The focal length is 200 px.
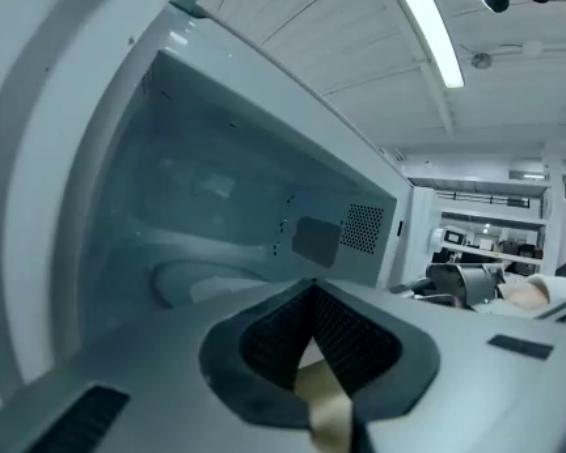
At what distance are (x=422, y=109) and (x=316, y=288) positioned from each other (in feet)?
11.925

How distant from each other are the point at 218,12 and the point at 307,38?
4.292 ft

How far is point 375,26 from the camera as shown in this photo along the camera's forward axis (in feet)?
4.313

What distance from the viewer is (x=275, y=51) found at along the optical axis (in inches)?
88.80

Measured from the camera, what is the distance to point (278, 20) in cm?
165.2

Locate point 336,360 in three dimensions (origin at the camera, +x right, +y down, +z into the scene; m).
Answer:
(0.025, 0.070, 0.093)

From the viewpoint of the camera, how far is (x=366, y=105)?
282.2 centimetres

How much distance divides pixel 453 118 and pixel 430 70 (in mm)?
1321

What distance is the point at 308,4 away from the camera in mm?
1310

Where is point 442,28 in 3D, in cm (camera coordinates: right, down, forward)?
(131.5, -163.7, 79.8)

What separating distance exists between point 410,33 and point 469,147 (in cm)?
265.7

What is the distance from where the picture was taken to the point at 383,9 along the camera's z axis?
1.071 meters

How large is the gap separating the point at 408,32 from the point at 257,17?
73.80 inches

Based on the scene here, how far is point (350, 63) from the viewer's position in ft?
6.647

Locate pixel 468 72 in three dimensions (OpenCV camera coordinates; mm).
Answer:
(2221, -1781, 1277)

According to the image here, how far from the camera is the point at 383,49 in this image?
157.5cm

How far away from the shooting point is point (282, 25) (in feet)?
5.645
